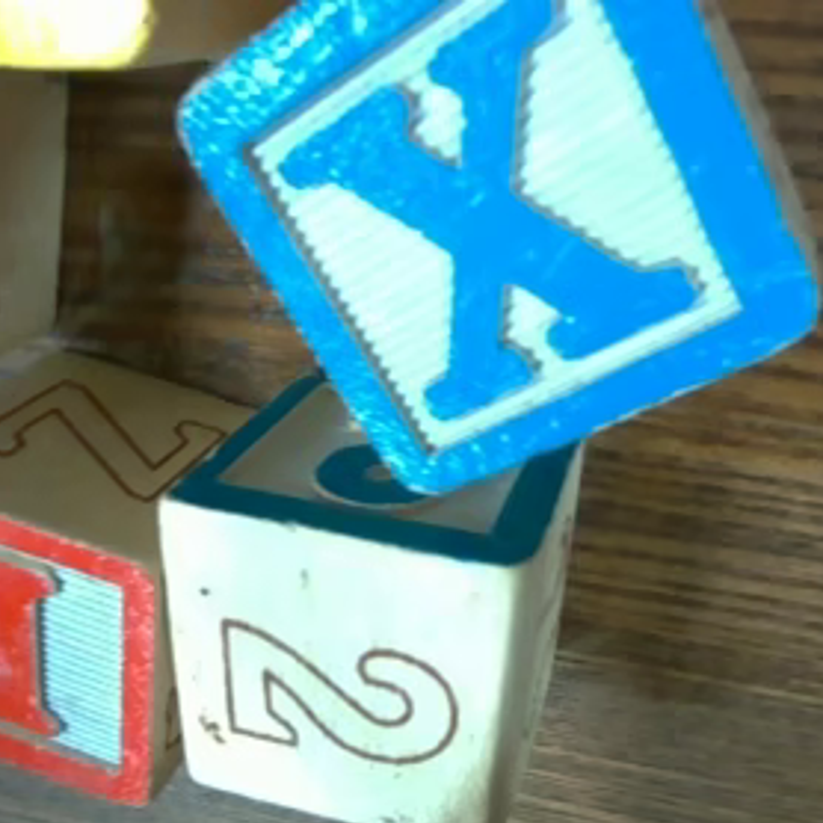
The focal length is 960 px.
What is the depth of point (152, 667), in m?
0.083
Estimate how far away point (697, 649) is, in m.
0.103
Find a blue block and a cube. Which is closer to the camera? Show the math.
Blue block: at (495, 173), depth ≈ 5.4 cm
Cube: at (1, 501), depth ≈ 7.9 cm
Compare the depths: 5.4 < 7.9
Answer: blue block
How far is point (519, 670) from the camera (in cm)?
7.5
